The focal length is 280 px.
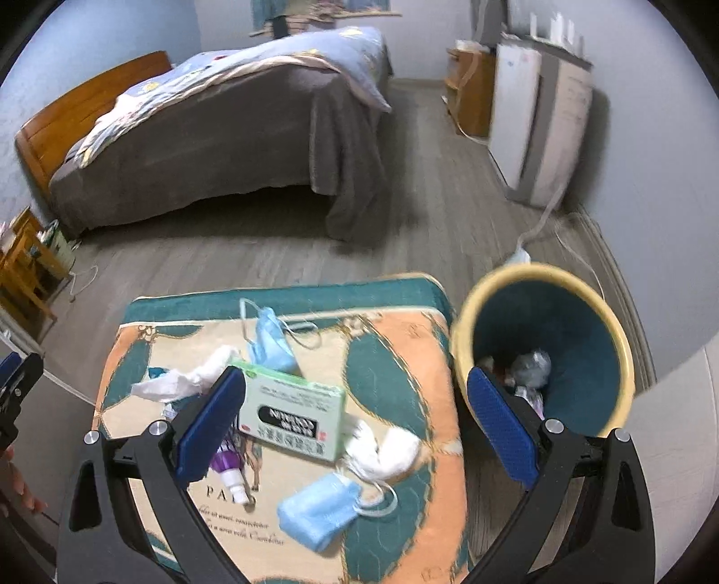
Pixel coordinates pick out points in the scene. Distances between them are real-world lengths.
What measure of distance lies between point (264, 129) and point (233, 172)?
0.181 m

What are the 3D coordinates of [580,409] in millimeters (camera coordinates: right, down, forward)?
(326, 168, 275)

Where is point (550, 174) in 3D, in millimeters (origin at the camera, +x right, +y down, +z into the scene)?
(673, -412, 715)

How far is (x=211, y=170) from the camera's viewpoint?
0.706 metres

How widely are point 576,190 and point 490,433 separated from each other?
108.3cm

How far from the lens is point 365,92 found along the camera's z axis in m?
0.558

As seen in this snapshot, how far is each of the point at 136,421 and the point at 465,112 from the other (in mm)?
1681

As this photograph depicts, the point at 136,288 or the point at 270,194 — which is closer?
the point at 136,288

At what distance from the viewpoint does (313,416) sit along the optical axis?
0.748ft

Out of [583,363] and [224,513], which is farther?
[583,363]

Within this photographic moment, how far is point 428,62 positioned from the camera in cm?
205.2

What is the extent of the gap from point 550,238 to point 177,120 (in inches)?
48.64

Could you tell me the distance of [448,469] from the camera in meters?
0.212

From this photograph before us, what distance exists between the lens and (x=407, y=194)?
894 millimetres

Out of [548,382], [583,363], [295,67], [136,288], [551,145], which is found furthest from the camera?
[136,288]

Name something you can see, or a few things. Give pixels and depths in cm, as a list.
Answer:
- pale green box [292, 404]: 23.4 cm
- grey wooden floor [251, 251]: 78.1 cm
- folded blue mask [317, 510]: 18.4 cm
- bin [543, 346]: 37.7 cm
- patterned mat [404, 359]: 28.9 cm

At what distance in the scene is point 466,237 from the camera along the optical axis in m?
0.744

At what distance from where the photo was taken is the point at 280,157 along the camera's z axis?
64.5cm
